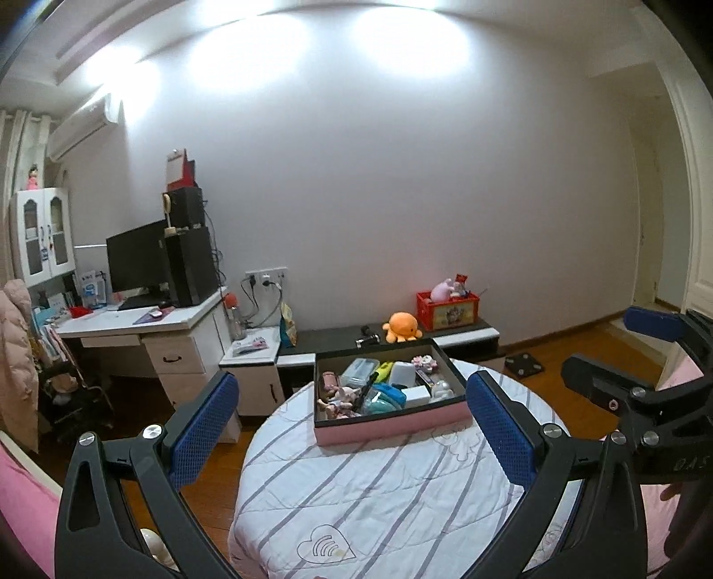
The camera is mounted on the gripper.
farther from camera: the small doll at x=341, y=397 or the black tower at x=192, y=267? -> The black tower
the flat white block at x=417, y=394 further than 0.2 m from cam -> Yes
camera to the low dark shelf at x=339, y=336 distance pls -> 1.499 m
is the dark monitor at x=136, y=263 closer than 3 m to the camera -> Yes
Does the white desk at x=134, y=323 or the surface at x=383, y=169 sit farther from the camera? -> The surface at x=383, y=169
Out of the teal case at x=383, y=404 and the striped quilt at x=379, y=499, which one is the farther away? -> The teal case
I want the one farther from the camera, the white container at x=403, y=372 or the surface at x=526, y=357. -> The surface at x=526, y=357
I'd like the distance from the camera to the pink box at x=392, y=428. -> 0.410 m
